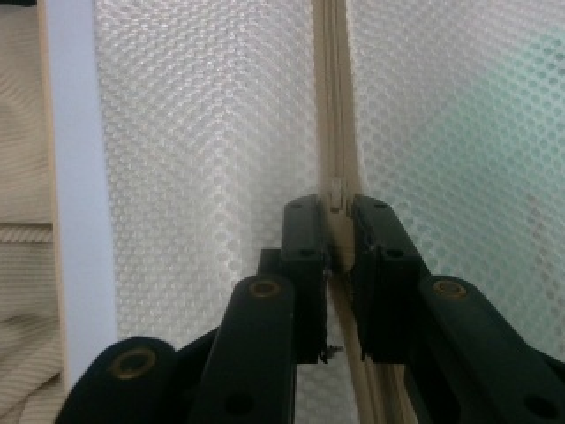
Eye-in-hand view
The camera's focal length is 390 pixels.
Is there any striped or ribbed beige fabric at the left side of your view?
Yes, there is ribbed beige fabric along the left edge.
Depth reading at the zipper at <329, 106>? Roughly is fine.
5in
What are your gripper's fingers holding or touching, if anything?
They are closed around the pull of a beige zipper.
hey which is further back, the point at <428, 288> or the point at <193, 267>
The point at <193, 267>
distance from camera to the point at <90, 143>? Roughly is fine.
5in
Tell me the distance between the camera and the point at <166, 191>. Roughly is fine.
5in
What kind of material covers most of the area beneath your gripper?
White mesh fabric
